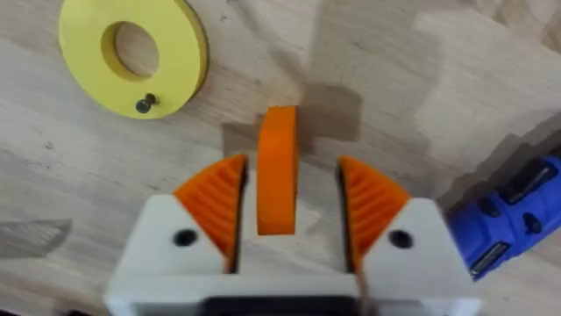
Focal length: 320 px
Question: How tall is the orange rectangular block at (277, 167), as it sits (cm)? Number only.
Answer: 9.1

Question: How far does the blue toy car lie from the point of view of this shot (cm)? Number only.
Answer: 21.7

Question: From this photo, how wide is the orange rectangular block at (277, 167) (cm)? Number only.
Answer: 2.1

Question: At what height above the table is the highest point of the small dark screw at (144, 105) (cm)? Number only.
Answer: 2.9

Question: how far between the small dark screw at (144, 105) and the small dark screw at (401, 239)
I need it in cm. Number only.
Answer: 17.5

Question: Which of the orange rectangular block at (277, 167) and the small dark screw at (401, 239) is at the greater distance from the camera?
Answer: orange rectangular block

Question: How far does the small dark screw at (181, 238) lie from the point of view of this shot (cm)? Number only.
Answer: 9.3

